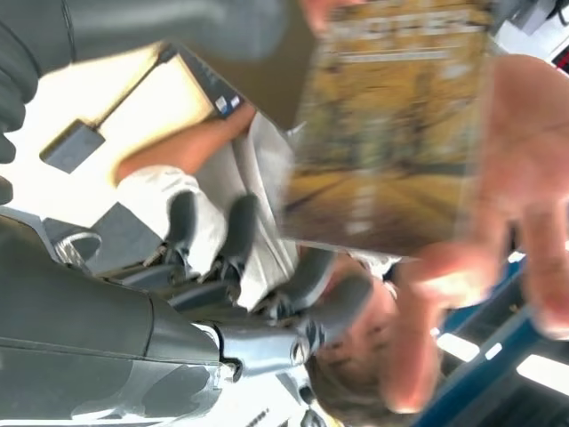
1. Could you estimate how far pixel (84,99) is from the camera?
44.6 cm
2. Work out how far pixel (68,138) is from the camera's viewpoint.
45.6 cm
3. Pixel (68,138) from pixel (84,99), distance?
5.2 cm
4. is the camera less than 140 cm away from pixel (127,163)
Yep
5. Compute the depth of pixel (247,73) in camera coordinates.
34.0 cm
